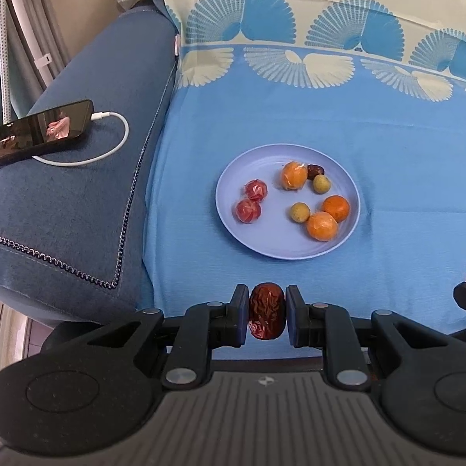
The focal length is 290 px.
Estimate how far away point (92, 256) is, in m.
0.252
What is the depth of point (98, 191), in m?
0.278
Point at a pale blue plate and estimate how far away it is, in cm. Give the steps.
Location: (277, 245)
Endpoints: (215, 201), (360, 201)
Apparent size = 360 - 215 = 145 px
Actual size ≈ 19.7 cm
Distance = focal length · actual size / apparent size = 290 · 19.7 / 145 = 39.4 cm
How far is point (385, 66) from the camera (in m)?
0.637
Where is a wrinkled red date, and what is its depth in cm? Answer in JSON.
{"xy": [266, 314], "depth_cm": 12.9}
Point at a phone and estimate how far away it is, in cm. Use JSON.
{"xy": [35, 132], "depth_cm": 24.2}
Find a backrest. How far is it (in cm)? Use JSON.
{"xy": [355, 19], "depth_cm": 56.5}
